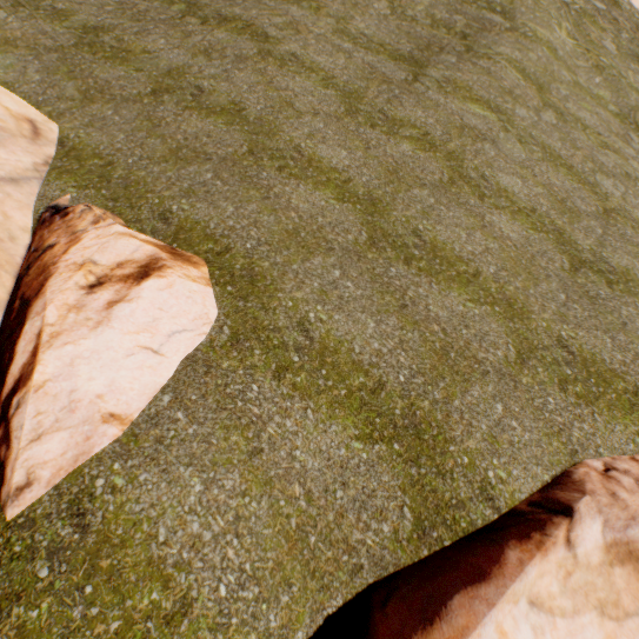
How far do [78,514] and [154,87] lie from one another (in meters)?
8.78

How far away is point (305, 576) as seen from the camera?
3.50m

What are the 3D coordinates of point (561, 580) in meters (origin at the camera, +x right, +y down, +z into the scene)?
(2.33, 2.51, 3.38)

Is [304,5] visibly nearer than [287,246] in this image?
No

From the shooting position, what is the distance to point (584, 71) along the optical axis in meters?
14.5

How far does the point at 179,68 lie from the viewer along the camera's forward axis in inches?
366

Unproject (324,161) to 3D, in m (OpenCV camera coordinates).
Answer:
(0.11, -3.12, 7.74)

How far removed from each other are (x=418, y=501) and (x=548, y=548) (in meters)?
1.30

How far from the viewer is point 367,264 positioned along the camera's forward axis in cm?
617

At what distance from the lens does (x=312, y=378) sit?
4721 millimetres

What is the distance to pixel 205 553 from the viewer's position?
3.36 metres

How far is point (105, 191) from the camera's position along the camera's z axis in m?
6.44

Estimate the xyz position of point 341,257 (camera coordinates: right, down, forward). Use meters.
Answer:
(0.38, -0.99, 6.16)

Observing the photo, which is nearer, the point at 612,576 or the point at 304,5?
the point at 612,576

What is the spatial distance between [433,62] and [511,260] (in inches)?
312

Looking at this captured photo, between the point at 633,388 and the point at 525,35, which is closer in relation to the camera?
the point at 633,388

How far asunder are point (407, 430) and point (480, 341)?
6.56ft

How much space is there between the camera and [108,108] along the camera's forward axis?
8.12 metres

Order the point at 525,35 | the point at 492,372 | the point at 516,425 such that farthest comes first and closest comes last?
1. the point at 525,35
2. the point at 492,372
3. the point at 516,425

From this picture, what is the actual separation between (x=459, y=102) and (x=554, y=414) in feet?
28.9

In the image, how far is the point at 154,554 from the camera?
128 inches

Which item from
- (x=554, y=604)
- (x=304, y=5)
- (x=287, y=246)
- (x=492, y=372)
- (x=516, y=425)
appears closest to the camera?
(x=554, y=604)

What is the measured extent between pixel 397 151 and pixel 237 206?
421cm
